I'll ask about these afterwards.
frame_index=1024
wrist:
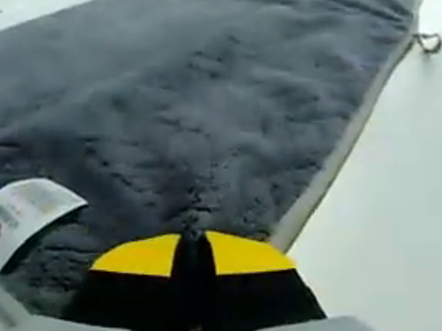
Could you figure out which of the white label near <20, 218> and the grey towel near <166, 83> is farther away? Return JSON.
{"estimate": "grey towel"}

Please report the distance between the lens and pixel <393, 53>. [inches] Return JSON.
{"estimate_in": 9.9}

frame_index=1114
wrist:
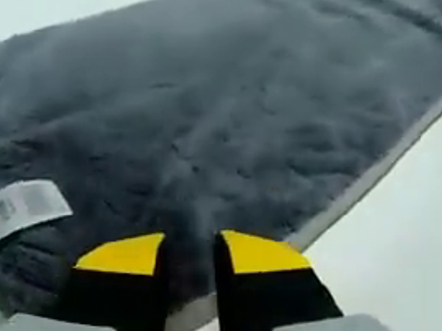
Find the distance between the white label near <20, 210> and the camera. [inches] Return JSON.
{"estimate_in": 6.1}

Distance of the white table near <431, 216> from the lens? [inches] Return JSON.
{"estimate_in": 6.0}

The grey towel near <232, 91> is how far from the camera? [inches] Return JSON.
{"estimate_in": 9.0}

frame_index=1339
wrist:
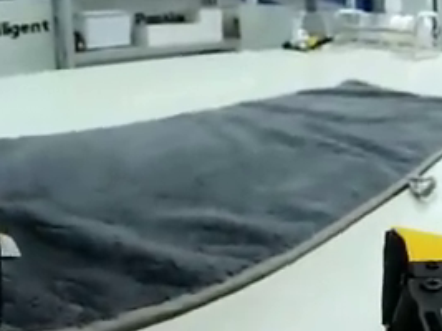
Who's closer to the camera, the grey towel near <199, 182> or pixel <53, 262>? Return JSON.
{"estimate": "pixel <53, 262>"}

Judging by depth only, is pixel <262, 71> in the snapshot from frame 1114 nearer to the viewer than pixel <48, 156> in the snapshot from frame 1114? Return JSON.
{"estimate": false}

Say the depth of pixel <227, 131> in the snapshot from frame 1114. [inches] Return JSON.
{"estimate_in": 7.9}

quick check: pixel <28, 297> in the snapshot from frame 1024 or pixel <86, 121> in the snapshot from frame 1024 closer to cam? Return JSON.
{"estimate": "pixel <28, 297> in the snapshot from frame 1024"}

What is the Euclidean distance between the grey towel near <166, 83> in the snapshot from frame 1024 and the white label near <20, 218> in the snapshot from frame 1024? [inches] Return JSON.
{"estimate_in": 4.8}

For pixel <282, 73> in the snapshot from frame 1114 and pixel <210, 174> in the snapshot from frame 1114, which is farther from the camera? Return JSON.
{"estimate": "pixel <282, 73> in the snapshot from frame 1114"}

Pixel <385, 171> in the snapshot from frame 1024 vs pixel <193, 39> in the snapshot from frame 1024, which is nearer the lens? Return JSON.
{"estimate": "pixel <385, 171> in the snapshot from frame 1024"}

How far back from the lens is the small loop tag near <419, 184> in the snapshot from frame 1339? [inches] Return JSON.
{"estimate_in": 11.2}

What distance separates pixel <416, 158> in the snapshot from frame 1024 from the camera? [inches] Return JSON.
{"estimate_in": 6.4}

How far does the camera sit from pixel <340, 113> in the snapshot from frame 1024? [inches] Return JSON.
{"estimate_in": 7.5}

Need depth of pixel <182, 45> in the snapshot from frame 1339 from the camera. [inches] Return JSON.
{"estimate_in": 102.2}

